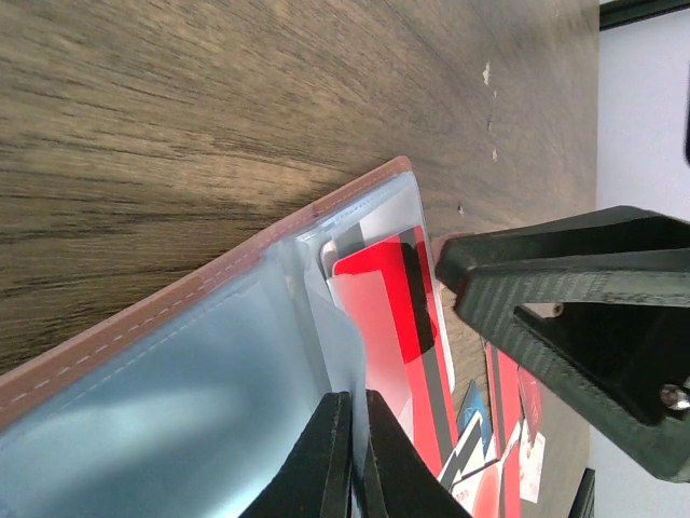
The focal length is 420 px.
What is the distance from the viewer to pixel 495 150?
251 mm

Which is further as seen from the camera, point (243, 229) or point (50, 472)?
point (243, 229)

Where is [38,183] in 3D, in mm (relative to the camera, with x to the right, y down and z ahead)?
(-50, -13, 67)

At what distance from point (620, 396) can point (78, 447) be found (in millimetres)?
136

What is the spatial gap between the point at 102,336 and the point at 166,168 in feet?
0.112

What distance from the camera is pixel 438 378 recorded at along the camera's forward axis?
0.181 m

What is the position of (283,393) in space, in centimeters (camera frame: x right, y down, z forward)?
(-1.6, 3.1, 10.1)

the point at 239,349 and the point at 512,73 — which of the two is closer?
the point at 239,349

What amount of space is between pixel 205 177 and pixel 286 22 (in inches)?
1.99

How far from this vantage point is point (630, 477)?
660 millimetres

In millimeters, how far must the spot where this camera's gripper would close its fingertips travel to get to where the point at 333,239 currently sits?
45

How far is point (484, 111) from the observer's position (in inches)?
9.21

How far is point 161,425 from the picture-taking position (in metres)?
0.077

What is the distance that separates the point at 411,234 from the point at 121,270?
9.4 cm

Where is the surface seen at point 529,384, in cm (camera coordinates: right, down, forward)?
(14.0, 9.5, 32.6)

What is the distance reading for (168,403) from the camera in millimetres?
79

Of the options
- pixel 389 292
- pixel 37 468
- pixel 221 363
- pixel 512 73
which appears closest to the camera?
pixel 37 468

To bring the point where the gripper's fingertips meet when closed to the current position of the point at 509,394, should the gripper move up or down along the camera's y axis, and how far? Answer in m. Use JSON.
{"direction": "down", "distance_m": 0.054}

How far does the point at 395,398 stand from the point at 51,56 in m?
0.131

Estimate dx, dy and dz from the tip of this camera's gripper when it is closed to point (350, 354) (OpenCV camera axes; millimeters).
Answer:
(0, -13, 3)

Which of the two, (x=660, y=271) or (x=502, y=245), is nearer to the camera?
(x=660, y=271)

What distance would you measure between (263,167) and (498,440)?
24.1cm

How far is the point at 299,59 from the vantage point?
0.114 m

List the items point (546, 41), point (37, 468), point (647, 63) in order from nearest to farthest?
point (37, 468), point (546, 41), point (647, 63)

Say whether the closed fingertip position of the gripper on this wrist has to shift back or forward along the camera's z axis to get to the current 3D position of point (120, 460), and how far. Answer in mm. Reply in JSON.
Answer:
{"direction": "back", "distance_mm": 24}

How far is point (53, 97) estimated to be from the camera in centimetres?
6.8

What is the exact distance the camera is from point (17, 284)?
6.5cm
